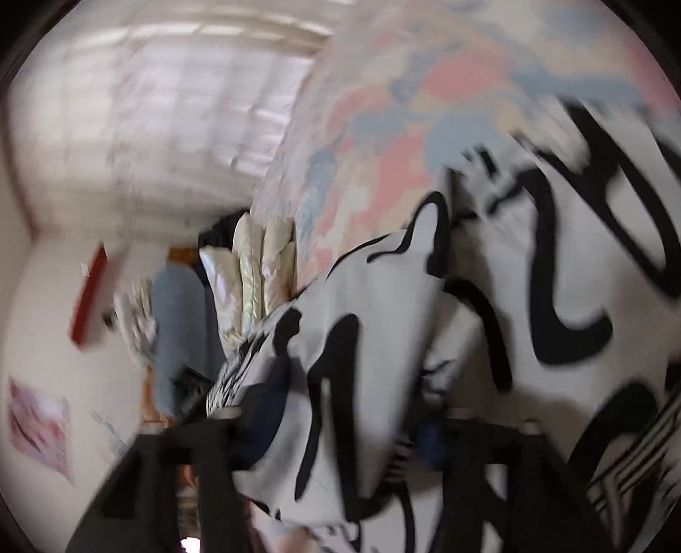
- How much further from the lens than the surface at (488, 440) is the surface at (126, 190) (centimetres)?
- 101.1 centimetres
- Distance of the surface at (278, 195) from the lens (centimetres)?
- 76.5 centimetres
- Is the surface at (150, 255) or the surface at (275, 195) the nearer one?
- the surface at (275, 195)
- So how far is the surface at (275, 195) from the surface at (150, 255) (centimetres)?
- 132.2 centimetres
